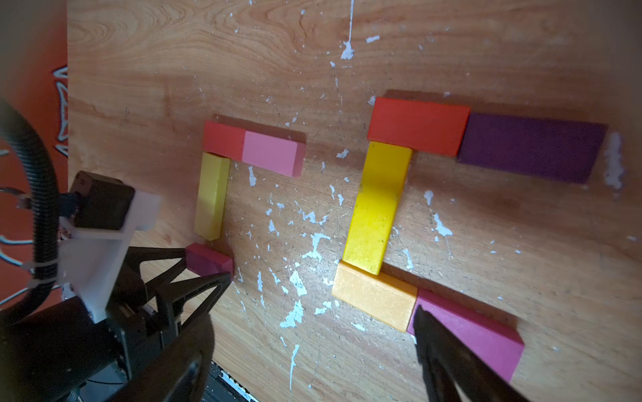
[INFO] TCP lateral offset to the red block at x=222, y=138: 10 centimetres left
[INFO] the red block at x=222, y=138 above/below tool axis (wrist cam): 3 centimetres up
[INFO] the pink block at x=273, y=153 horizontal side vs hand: Left
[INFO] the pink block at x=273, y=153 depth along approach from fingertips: 14 centimetres
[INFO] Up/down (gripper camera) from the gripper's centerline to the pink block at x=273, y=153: Up
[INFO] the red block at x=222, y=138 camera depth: 23 centimetres
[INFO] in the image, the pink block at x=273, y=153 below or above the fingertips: Above
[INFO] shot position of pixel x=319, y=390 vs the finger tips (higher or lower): Lower
